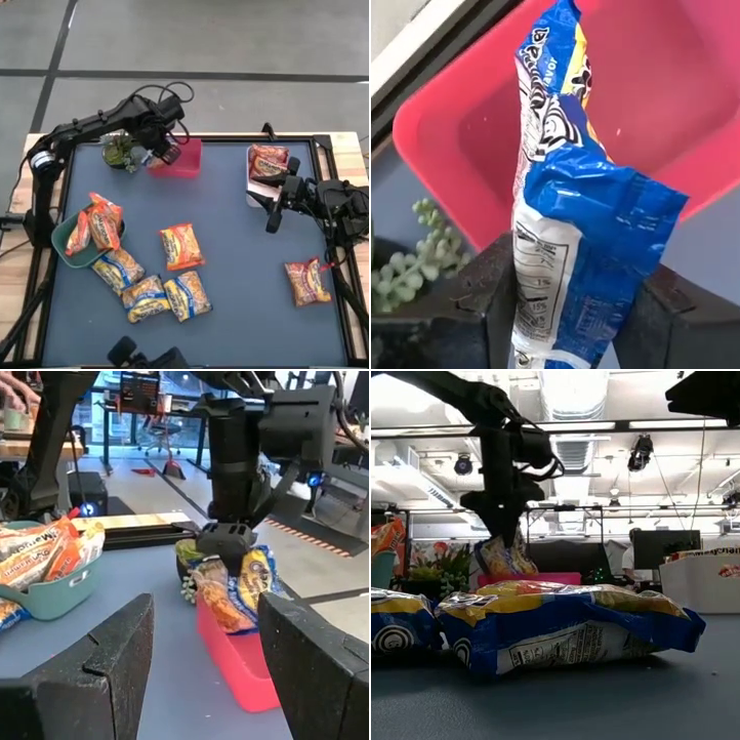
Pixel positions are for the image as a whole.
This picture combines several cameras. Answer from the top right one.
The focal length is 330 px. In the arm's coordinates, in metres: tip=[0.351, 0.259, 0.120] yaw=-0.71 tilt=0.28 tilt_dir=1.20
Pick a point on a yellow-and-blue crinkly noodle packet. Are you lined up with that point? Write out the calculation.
Yellow-and-blue crinkly noodle packet: at (577, 209)
Going straight down, the gripper lands at: (557, 245)
Gap right in the picture ≈ 0.004 m
Gap up in the picture ≈ 0.018 m
Picture right, in the arm's axes = (cos(yaw), sin(yaw)) = (cos(-0.71), sin(-0.71)) = (0.758, -0.652)
Picture up, in the arm's axes = (-sin(yaw), cos(yaw)) = (0.652, 0.758)
Move = gap right × picture right + gap up × picture up = 0.004 × (0.758, -0.652) + 0.018 × (0.652, 0.758) = (0.015, 0.011) m
New position = tip + move = (0.351, 0.259) + (0.015, 0.011) = (0.366, 0.270) m
Length of the move = √(0.015² + 0.011²) = 0.019 m
Lined up (within 0.02 m)? 0.019 < 0.02, so yes
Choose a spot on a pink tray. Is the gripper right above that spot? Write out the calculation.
Pink tray: at (729, 92)
Going straight down, the gripper lands at: (557, 245)
Gap right in the picture ≈ 0.104 m
Gap up in the picture ≈ 0.068 m
Picture right, in the arm's axes = (cos(yaw), sin(yaw)) = (cos(-0.71), sin(-0.71)) = (0.758, -0.652)
Picture up, in the arm's axes = (-sin(yaw), cos(yaw)) = (0.652, 0.758)
Move = gap right × picture right + gap up × picture up = 0.104 × (0.758, -0.652) + 0.068 × (0.652, 0.758) = (0.123, -0.016) m
New position = tip + move = (0.351, 0.259) + (0.123, -0.016) = (0.474, 0.243) m
Length of the move = √(0.123² + (-0.016)²) = 0.124 m
Lined up (within 0.02 m)? 0.124 ≥ 0.02, so no
